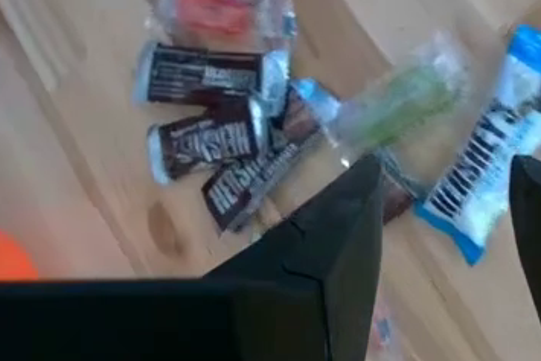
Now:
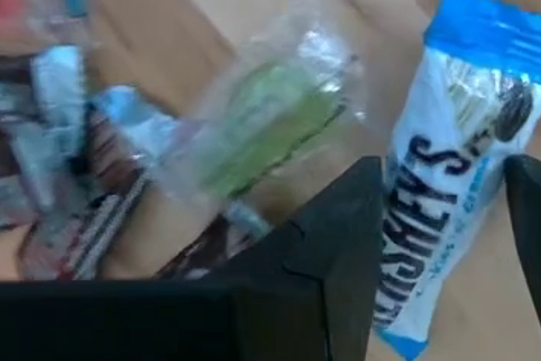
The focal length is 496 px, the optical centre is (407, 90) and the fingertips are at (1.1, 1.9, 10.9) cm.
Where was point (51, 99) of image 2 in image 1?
[269, 80]
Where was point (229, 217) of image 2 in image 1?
[377, 155]
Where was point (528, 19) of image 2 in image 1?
out of view
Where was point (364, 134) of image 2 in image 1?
[465, 111]
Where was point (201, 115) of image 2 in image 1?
[361, 99]
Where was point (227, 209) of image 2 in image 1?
[376, 151]
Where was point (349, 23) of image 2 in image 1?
[463, 50]
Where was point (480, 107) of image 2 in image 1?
[529, 86]
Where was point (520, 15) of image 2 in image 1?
out of view
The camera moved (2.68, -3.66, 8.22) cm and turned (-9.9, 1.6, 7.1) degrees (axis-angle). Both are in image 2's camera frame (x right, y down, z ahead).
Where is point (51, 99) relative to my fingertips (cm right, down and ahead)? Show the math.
Same point in image 1: (269, 80)
Lens distortion: small
With the camera's turn undone = (269, 80) rotated by (9.9, -1.6, -7.1) degrees = (246, 11)
Disparity in x = 246 - 51 = 195 px
Pixels from centre = 246 - 407 = -161 px
Depth = (focal length * move right - pixels from centre * move ahead) / disparity = (496 * 2.68 - (-161) * 8.22) / 195 = (1329.28 - (-1323.42)) / 195 = 2652.7 / 195 = 13.6 cm
Right of the camera = (x - centre x) * depth / focal length = (51 - 407) * 13.6 / 496 = -9.8 cm
Down from the camera = (y - centre y) * depth / focal length = (99 - 90) * 13.6 / 496 = 0.2 cm
Offset = (right, down, depth) - fingertips = (-9.8, 0.2, 13.6) - (1.1, 1.9, 10.9) = (-10.9, -1.7, 2.7) cm
Is that point where the fingertips would close? no
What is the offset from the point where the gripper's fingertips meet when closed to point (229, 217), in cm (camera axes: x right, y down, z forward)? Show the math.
Same point in image 1: (377, 155)
Lens distortion: small
With the camera's turn undone = (377, 155) rotated by (9.9, -1.6, -7.1) degrees = (366, 73)
Disparity in y = 73 - 217 = -144 px
Pixels from centre = 73 - 90 = -17 px
Depth = (focal length * move down - pixels from centre * move ahead) / disparity = (496 * (-3.66) - (-17) * 8.22) / (-144) = (-1815.36 - (-139.74)) / (-144) = -1675.62 / (-144) = 11.6 cm
Right of the camera = (x - centre x) * depth / focal length = (229 - 407) * 11.6 / 496 = -4.2 cm
Down from the camera = (y - centre y) * depth / focal length = (217 - 90) * 11.6 / 496 = 3.0 cm
Offset = (right, down, depth) - fingertips = (-4.2, 3.0, 11.6) - (1.1, 1.9, 10.9) = (-5.3, 1.1, 0.7) cm
Is that point where the fingertips would close? no
